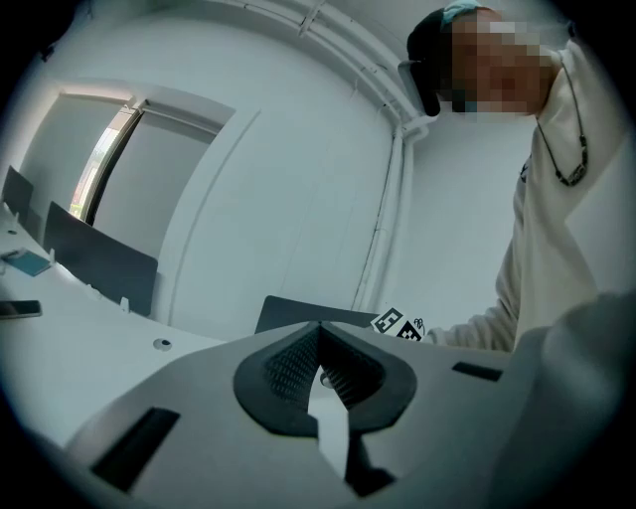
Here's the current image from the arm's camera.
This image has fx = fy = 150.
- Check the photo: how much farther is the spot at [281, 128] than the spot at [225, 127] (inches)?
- about 6.4 inches
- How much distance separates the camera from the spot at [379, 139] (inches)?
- about 42.7 inches
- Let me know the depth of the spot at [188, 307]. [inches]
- about 19.6 inches
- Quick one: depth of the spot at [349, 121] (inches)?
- about 36.2 inches
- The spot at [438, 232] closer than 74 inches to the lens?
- yes
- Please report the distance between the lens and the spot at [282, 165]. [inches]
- about 27.4 inches
